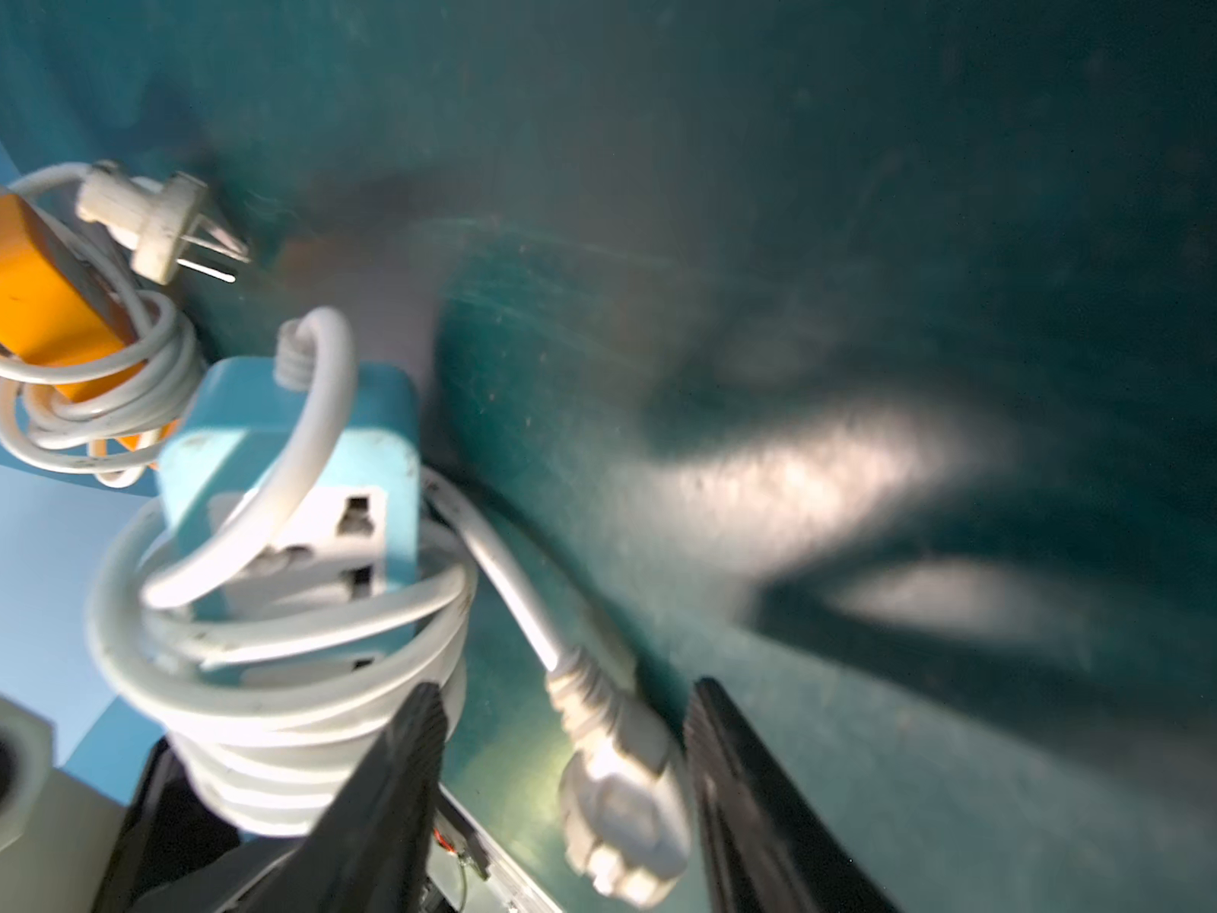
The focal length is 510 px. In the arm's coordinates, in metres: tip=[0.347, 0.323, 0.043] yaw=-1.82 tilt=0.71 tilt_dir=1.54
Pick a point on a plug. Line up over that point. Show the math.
Plug: at (156, 217)
Spot straight below the gripper: (650, 606)
Gap right in the image ≈ -0.160 m
Gap up in the image ≈ 0.058 m
Image right, in the arm's axes = (cos(yaw), sin(yaw)) = (cos(-1.82), sin(-1.82)) = (-0.247, -0.969)
Image up, in the arm's axes = (-sin(yaw), cos(yaw)) = (0.969, -0.247)
Move = gap right × image right + gap up × image up = -0.160 × (-0.247, -0.969) + 0.058 × (0.969, -0.247) = (0.096, 0.141) m
Target = tip + move = (0.347, 0.323) + (0.096, 0.141) = (0.443, 0.464) m
Distance to move = √(0.096² + 0.141²) = 0.171 m
Lined up before the move (within 0.02 m)? 0.171 ≥ 0.02, so no
